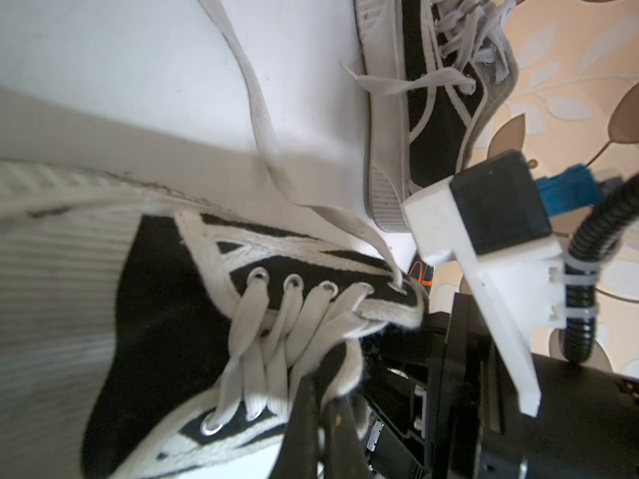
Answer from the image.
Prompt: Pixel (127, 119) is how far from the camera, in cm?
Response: 8.4 cm

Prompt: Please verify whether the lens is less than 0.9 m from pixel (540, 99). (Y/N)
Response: Y

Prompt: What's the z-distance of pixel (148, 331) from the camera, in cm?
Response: 8.5 cm

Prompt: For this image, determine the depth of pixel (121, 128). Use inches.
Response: 3.3 in

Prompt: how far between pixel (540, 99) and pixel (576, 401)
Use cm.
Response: 56.4 cm

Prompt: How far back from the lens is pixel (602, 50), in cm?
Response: 43.9 cm

